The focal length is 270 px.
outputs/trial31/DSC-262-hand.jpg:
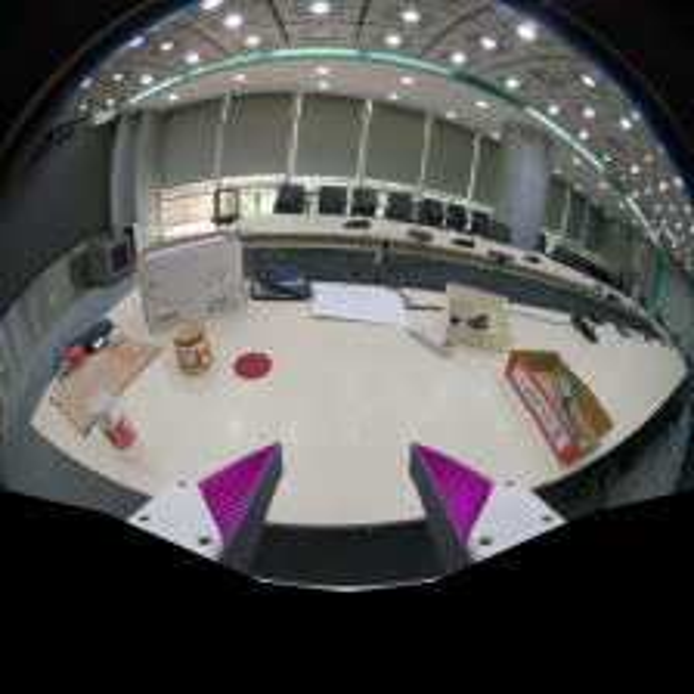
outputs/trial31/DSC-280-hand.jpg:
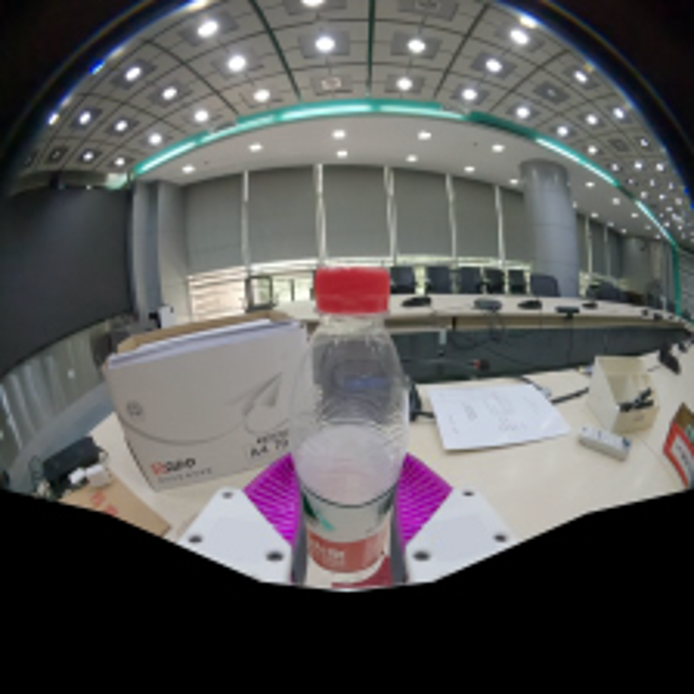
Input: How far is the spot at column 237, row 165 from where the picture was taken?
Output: 364 centimetres
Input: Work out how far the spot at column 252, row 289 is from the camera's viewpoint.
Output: 435 centimetres
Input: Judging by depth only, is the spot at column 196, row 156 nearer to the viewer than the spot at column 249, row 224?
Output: Yes
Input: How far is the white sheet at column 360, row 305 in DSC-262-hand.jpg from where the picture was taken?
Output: 86 centimetres
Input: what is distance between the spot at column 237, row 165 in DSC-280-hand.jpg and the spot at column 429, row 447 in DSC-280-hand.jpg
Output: 507 centimetres
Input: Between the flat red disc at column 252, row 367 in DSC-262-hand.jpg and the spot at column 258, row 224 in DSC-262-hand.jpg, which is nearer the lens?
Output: The flat red disc at column 252, row 367 in DSC-262-hand.jpg
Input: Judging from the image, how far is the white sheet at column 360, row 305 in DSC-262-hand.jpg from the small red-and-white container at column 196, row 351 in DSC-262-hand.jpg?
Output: 52 centimetres
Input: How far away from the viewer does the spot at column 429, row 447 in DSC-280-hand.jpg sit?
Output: 42 centimetres
